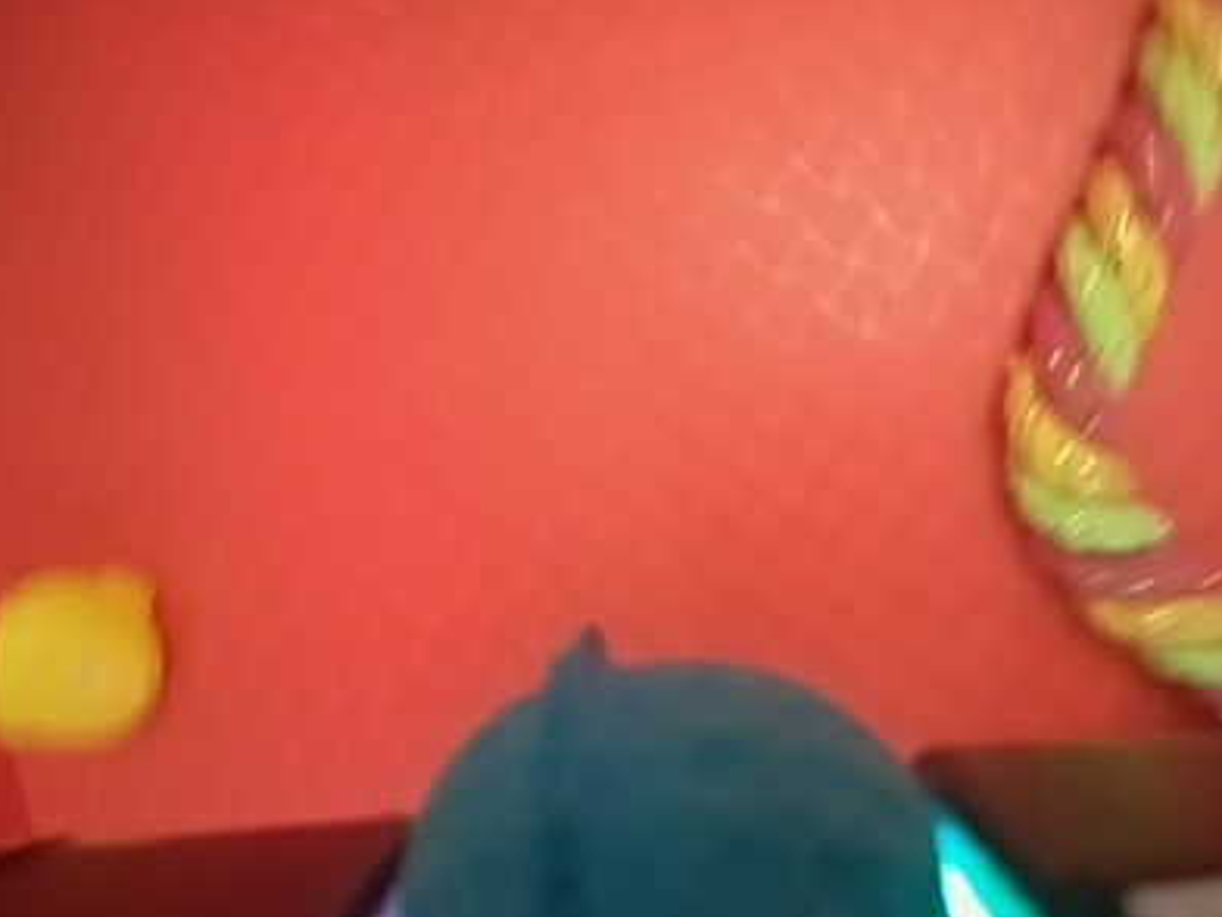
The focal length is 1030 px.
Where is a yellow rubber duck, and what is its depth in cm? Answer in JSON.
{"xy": [67, 644], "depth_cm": 18.1}
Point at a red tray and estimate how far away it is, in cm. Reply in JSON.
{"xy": [441, 191], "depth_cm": 17.7}
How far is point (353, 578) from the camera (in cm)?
18.7
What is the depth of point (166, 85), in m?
0.180
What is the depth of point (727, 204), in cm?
17.1
